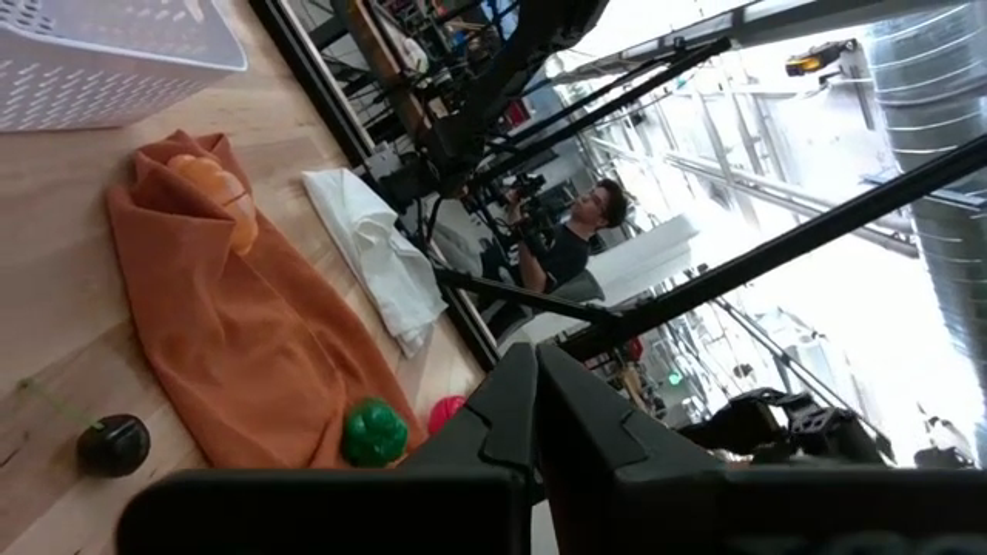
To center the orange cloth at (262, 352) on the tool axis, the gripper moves 0.164 m left and 0.099 m down.
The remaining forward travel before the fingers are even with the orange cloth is 0.194 m.
